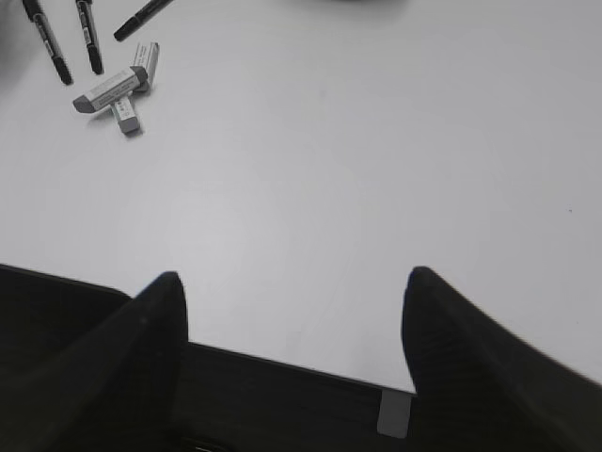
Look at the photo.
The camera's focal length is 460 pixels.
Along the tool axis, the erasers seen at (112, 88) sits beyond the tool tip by 11.8in.
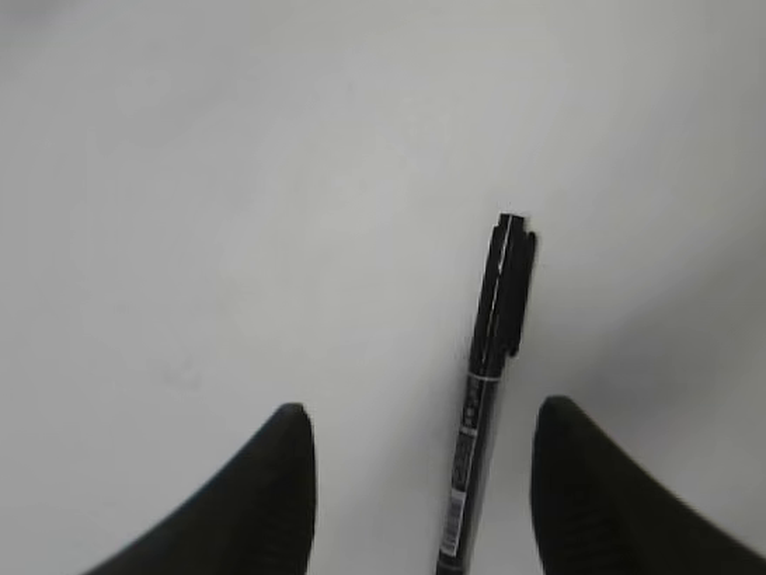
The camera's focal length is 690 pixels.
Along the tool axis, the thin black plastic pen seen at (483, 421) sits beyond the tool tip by 3.0in.
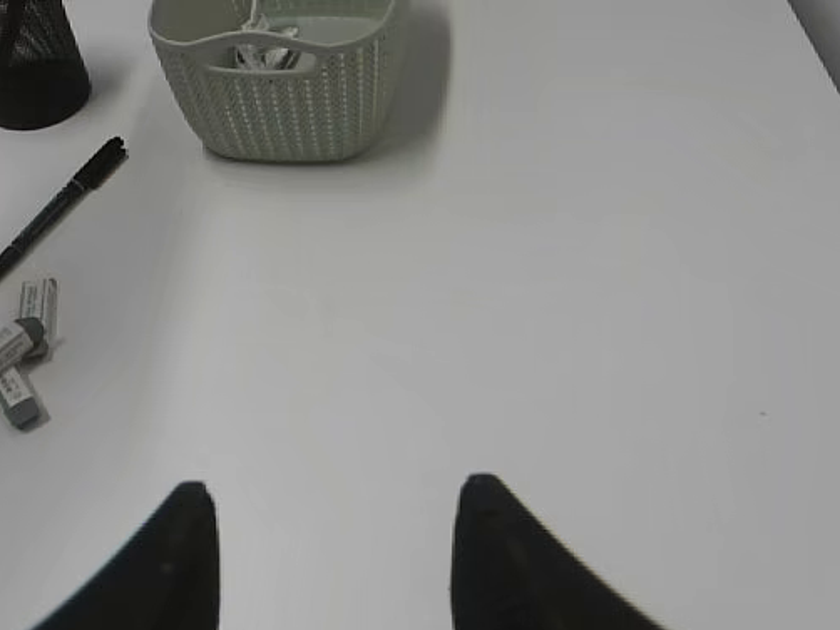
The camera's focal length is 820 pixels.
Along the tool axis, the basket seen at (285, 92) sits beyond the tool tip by 16.0in.
